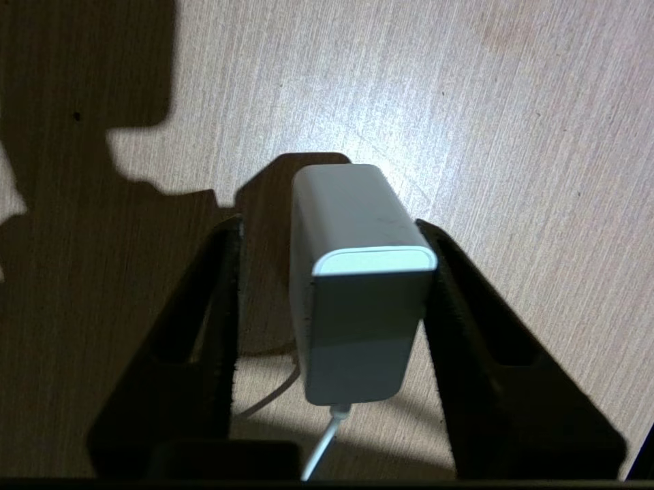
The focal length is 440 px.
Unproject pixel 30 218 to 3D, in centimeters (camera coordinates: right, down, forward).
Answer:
(-9.3, -0.8, 13.1)

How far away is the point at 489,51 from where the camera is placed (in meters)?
0.143

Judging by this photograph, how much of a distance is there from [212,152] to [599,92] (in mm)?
129

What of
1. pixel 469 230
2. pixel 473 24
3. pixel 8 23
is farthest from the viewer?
pixel 469 230

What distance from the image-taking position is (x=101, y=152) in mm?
130

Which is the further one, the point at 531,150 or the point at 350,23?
the point at 531,150

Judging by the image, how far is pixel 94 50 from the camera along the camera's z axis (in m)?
0.121

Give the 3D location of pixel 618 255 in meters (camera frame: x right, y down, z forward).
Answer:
(0.110, 0.004, 0.174)

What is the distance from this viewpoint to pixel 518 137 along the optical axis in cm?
15.3

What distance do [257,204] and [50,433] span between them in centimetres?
11.4

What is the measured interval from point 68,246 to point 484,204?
0.460ft

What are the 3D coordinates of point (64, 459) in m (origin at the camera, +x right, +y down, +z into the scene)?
(-0.099, 0.081, 0.156)

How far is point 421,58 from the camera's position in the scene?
14.0 centimetres

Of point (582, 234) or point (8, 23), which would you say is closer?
point (8, 23)

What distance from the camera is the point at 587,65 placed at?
0.150m

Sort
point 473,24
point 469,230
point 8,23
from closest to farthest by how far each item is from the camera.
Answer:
point 8,23 < point 473,24 < point 469,230

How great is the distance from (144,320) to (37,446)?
2.61 inches

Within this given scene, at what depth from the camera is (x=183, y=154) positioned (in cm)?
13.4

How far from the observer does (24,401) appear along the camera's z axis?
5.79 inches

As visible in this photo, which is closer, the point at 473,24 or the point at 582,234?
the point at 473,24

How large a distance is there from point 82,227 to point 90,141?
0.027 m

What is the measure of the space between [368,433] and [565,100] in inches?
5.57

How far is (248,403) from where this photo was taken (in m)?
0.165
